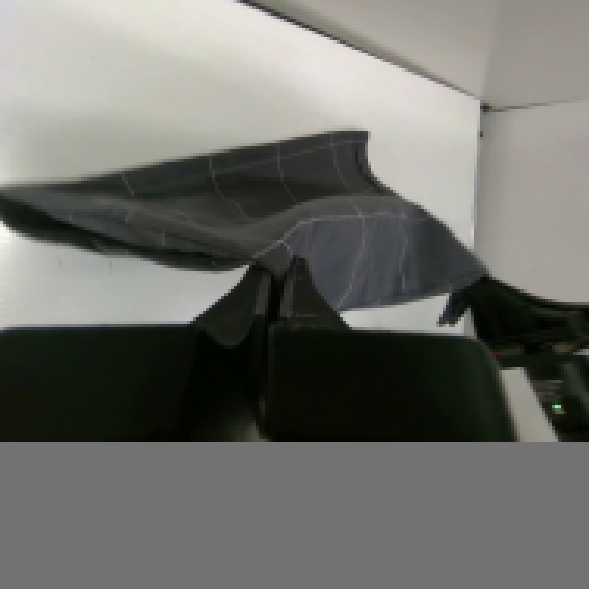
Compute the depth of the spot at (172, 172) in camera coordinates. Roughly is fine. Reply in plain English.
It's about 39 cm away.
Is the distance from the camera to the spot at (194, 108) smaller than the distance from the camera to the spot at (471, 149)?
Yep.
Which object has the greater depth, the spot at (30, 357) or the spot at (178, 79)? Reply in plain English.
Probably the spot at (178, 79).
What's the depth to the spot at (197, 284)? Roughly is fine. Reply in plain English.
It's 43 cm away.
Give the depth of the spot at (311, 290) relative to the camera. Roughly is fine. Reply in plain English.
10 cm or so.
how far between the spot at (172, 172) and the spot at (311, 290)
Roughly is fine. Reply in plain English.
Somewhere around 33 cm.
